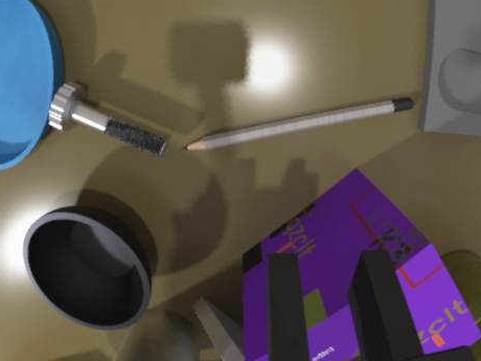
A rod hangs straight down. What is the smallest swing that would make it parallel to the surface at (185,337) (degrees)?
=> 7 deg
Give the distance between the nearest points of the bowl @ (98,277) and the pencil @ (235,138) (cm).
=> 6 cm
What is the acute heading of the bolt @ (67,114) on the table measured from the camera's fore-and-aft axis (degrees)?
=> 68 deg
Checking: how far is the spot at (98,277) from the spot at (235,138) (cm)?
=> 15 cm
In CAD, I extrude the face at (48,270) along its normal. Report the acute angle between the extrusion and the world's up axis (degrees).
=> 71 deg
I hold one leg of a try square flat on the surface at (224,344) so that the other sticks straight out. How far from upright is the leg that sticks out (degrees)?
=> 90 deg
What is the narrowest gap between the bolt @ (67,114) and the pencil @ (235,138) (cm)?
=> 1 cm
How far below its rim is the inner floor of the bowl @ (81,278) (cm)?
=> 4 cm
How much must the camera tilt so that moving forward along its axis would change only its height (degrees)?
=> 20 deg
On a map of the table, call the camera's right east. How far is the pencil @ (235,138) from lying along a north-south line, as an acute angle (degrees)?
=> 76 deg
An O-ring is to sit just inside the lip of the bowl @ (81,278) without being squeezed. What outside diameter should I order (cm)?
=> 8 cm
